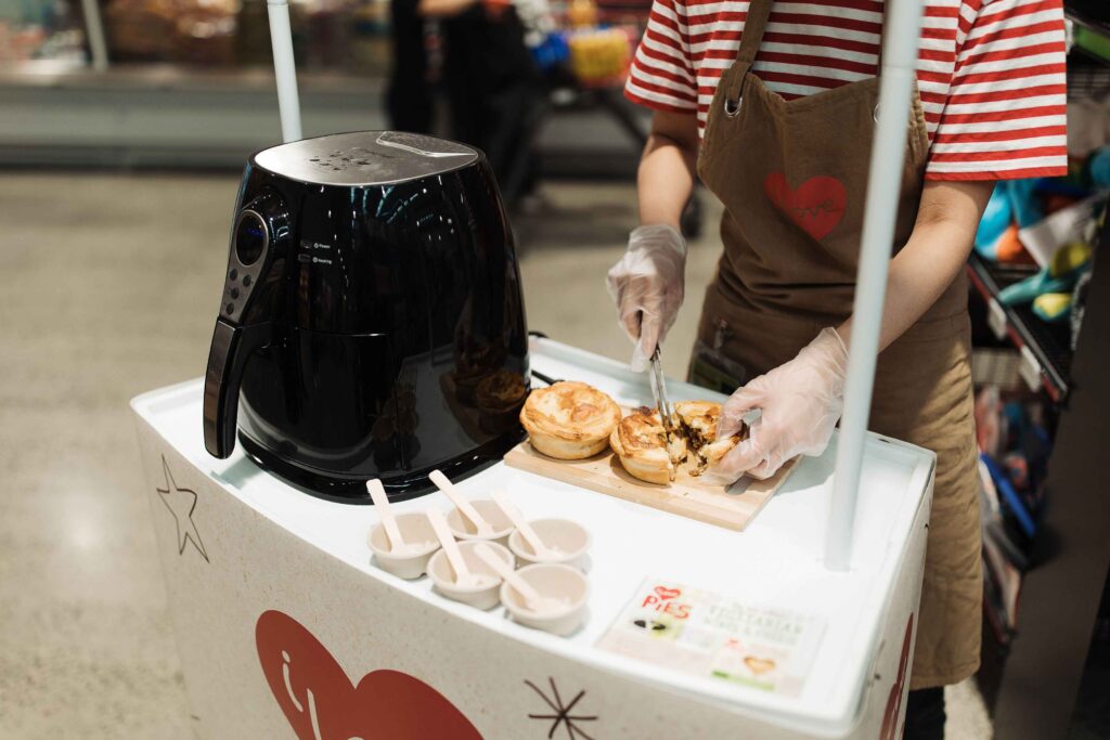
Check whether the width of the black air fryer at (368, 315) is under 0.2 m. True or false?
False.
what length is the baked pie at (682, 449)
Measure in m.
Roughly 0.13 m.
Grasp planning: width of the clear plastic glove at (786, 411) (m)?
Roughly 0.09 m.
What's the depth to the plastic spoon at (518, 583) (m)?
Roughly 1.25 m.
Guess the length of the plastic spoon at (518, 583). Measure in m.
Roughly 0.09 m.
